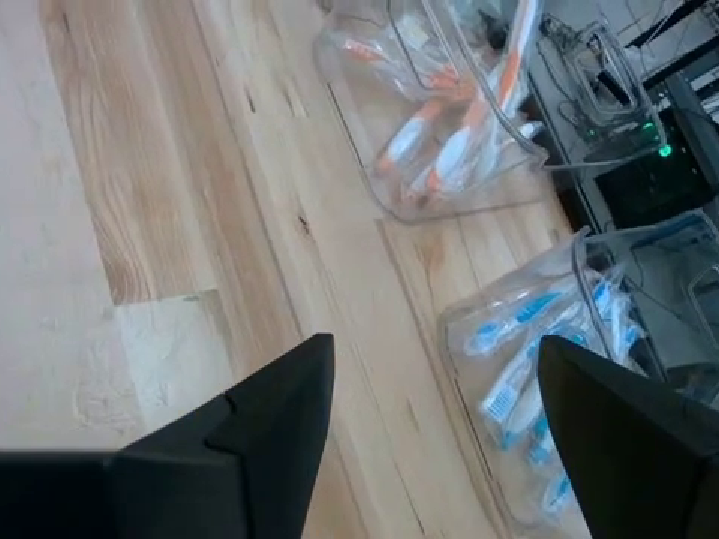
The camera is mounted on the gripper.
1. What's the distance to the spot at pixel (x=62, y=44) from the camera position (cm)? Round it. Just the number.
23
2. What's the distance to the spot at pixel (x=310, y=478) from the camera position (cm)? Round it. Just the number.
9
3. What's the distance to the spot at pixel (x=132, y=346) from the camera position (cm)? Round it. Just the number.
20
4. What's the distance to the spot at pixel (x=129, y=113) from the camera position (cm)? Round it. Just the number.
24
